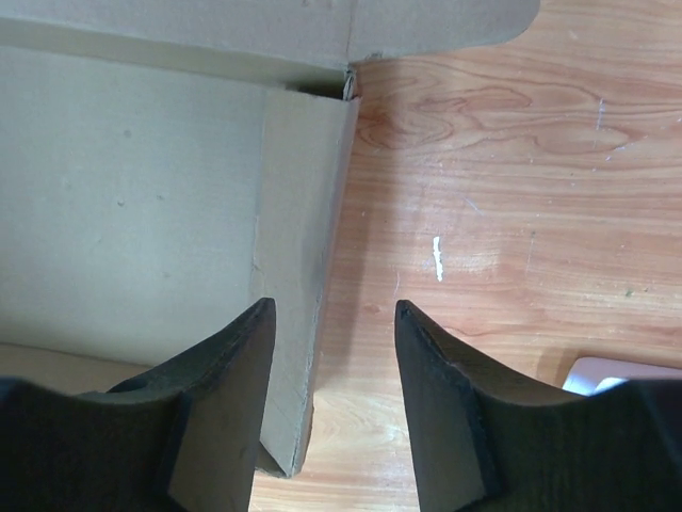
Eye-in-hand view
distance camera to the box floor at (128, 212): 23 centimeters
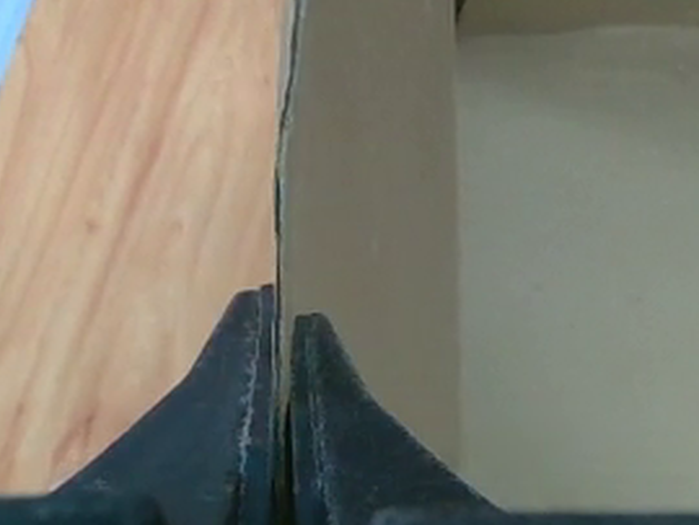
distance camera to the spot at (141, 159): 55 centimeters
